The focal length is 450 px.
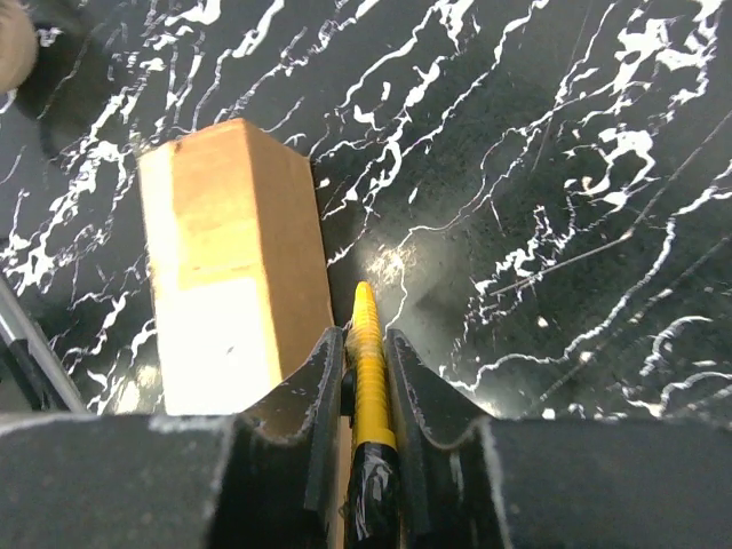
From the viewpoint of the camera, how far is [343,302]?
0.914ft

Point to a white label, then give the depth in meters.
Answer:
[217,343], 0.219 meters

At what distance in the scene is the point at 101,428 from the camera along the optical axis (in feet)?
0.111

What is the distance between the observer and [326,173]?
0.288 m

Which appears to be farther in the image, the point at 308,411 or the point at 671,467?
the point at 308,411

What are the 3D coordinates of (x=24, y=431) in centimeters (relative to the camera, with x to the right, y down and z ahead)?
(-2.6, 1.2, 3.4)

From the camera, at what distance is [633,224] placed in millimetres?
227

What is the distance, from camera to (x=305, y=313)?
242mm

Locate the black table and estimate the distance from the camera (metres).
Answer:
[549, 229], 0.240 metres

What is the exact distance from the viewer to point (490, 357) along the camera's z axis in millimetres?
247

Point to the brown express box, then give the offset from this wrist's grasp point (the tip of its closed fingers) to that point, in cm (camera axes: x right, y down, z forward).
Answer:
(229, 229), offset (-6.8, -4.4, 7.2)

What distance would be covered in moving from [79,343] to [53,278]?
63mm

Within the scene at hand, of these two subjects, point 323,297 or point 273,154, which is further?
point 323,297

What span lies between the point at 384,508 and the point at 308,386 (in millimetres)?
28

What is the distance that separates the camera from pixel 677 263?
0.719ft

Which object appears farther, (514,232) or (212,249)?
(514,232)

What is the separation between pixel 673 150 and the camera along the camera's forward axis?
223 mm

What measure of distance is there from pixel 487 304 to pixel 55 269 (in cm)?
35.0

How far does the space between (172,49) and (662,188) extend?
13.62 inches

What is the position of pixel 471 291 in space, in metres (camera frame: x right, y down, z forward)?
(0.057, 0.007, 0.253)
